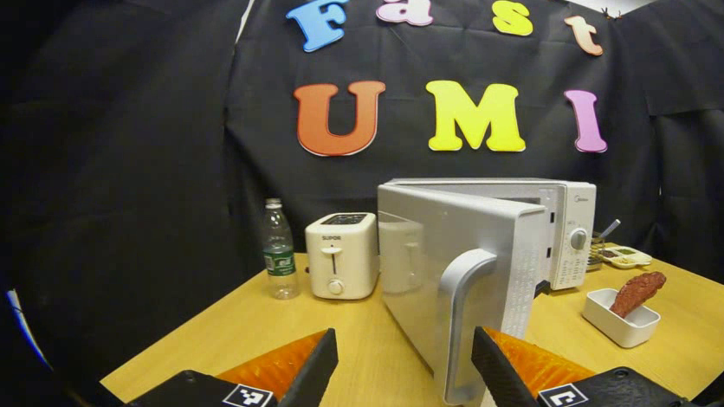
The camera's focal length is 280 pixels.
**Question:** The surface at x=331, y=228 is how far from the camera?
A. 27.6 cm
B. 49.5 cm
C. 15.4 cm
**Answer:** B. 49.5 cm

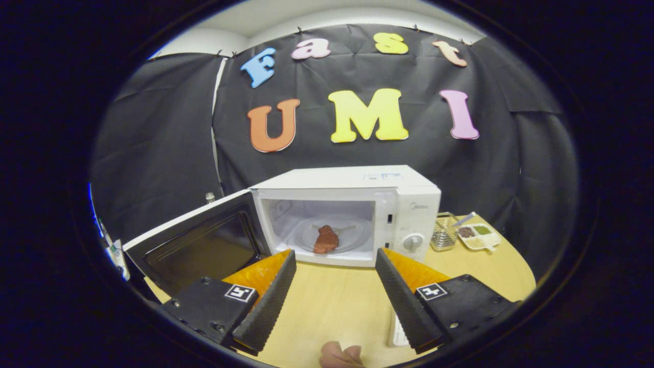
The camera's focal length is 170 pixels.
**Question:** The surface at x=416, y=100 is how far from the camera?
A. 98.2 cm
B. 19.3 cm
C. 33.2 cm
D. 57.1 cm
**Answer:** D. 57.1 cm

